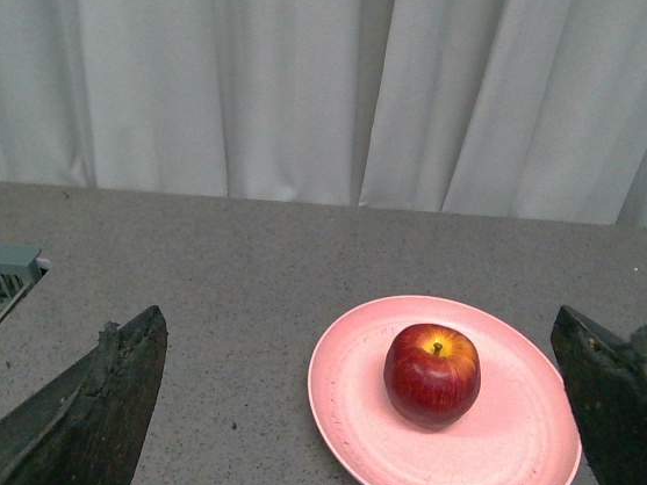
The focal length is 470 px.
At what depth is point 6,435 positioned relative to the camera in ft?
0.206

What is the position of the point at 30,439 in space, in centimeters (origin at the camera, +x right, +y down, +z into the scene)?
(-4.0, 2.7, 6.2)

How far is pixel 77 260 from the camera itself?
0.566m

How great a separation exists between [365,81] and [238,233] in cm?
26.5

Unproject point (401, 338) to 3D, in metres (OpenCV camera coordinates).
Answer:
(0.065, 0.080, 0.388)

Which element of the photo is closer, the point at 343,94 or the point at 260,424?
the point at 260,424

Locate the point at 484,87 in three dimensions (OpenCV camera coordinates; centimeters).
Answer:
(20.3, -19.6, 58.4)

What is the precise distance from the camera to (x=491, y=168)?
66.2cm

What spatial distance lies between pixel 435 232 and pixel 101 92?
1.660 ft

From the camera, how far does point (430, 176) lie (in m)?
0.685

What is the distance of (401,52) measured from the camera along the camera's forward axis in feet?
1.861

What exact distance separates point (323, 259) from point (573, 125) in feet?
1.250

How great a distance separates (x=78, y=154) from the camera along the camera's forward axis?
70.6cm

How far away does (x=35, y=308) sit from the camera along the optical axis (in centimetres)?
49.5

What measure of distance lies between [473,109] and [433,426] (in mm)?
420

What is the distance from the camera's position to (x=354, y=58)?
1.929 ft

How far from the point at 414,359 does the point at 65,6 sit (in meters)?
0.603

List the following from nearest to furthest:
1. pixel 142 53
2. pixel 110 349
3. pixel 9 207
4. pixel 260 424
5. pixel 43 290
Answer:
pixel 110 349, pixel 260 424, pixel 43 290, pixel 142 53, pixel 9 207

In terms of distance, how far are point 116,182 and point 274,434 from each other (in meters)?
0.503

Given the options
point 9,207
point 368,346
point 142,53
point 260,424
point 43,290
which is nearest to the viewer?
point 260,424

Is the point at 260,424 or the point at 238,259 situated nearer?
the point at 260,424

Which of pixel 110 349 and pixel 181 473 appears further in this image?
pixel 181 473

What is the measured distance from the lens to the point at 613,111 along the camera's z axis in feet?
2.010
